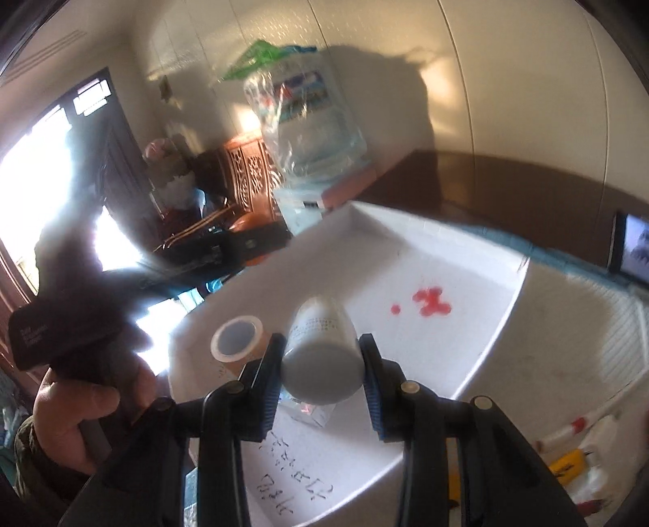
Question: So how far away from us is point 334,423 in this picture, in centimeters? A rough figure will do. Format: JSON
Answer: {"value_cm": 16}

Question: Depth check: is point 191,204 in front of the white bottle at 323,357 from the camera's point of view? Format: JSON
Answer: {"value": false}

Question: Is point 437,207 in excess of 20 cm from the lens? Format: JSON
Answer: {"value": true}

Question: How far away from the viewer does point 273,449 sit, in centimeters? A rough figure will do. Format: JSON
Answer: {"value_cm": 15}

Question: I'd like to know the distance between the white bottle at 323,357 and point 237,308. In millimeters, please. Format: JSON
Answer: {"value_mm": 220}

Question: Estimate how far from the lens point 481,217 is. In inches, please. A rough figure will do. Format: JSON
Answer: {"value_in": 11}

